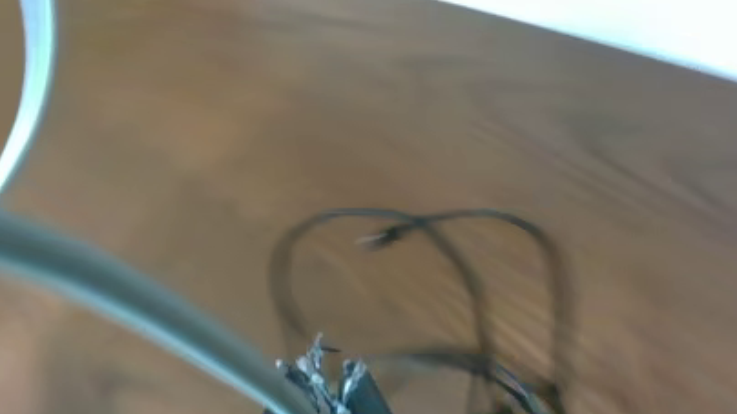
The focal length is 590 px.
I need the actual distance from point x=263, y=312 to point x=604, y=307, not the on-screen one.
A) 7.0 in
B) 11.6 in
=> B
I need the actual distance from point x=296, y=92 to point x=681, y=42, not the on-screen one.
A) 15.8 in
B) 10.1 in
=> A
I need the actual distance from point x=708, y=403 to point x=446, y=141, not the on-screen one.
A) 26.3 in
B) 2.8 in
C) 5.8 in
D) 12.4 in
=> D
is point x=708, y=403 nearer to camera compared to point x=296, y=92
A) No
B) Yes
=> B
